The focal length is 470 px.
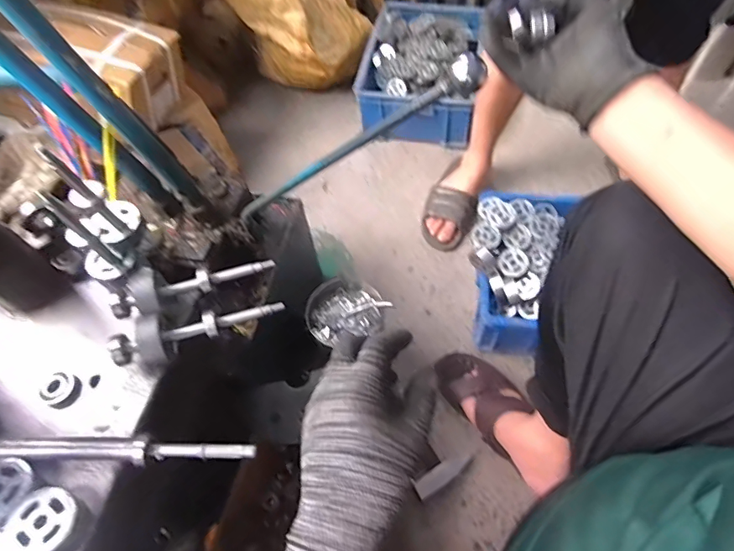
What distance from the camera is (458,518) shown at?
2.607 ft

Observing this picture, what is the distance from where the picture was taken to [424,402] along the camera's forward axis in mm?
346

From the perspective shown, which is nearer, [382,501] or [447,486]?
[382,501]

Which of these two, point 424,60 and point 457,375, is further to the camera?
point 424,60

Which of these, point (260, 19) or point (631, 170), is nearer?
point (631, 170)

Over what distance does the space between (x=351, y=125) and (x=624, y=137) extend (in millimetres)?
946

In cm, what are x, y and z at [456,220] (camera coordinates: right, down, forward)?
(20.7, -12.6, 106.8)

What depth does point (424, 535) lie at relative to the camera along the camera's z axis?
0.777m

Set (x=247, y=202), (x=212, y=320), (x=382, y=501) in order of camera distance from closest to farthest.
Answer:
(x=382, y=501)
(x=212, y=320)
(x=247, y=202)

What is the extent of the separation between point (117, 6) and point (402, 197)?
0.780 m

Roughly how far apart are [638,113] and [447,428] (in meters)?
0.643

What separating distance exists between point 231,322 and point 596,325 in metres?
0.371

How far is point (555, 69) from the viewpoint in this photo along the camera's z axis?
0.434 m

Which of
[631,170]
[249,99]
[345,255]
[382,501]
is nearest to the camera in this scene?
[382,501]

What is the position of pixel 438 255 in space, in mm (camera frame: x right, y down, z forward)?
(165, -45, 1074)

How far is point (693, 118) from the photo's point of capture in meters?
0.385

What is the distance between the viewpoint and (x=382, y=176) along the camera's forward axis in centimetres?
120.5

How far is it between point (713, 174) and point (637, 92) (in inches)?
3.65

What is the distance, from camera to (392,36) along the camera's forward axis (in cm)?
125.9

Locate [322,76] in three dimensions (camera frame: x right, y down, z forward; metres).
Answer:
(-0.114, -0.522, 1.243)

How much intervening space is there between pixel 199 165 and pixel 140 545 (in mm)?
746

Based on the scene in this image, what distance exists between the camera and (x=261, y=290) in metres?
0.753

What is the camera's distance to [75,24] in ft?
3.114
